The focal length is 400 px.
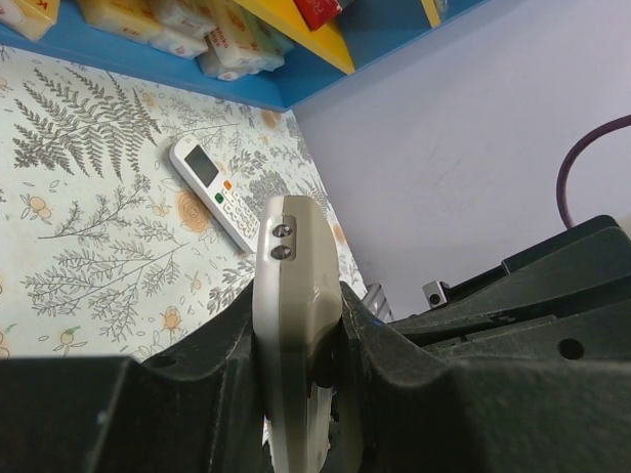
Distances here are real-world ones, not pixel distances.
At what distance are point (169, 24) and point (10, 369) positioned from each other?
44.0cm

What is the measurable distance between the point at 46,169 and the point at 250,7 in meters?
0.22

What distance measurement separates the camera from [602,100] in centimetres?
60.9

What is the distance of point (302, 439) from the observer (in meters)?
0.13

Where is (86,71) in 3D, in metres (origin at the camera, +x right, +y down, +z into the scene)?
(-0.198, -0.143, 0.341)

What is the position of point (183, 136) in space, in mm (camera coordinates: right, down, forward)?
(-132, -100, 399)

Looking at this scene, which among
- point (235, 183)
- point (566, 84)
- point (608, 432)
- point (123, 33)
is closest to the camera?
point (608, 432)

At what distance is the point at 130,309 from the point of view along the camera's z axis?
304 millimetres

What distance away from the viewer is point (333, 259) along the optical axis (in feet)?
0.37

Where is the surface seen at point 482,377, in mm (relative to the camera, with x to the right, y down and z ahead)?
(14, 12, 33)

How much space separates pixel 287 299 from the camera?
90mm

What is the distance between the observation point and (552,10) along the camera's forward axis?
60.3cm

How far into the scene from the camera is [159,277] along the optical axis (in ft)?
1.11

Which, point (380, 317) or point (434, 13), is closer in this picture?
point (434, 13)

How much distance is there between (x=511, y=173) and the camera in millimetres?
678

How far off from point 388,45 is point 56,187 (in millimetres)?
496

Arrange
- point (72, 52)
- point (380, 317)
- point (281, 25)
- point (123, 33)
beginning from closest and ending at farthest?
point (72, 52)
point (123, 33)
point (281, 25)
point (380, 317)

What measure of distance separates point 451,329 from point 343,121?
653 millimetres

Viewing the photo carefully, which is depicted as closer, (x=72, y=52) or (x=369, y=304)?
(x=72, y=52)

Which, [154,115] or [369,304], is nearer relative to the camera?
[154,115]

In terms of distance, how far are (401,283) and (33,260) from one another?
65.3 centimetres

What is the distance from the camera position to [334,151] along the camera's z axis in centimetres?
77.3

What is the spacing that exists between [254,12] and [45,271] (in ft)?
0.91
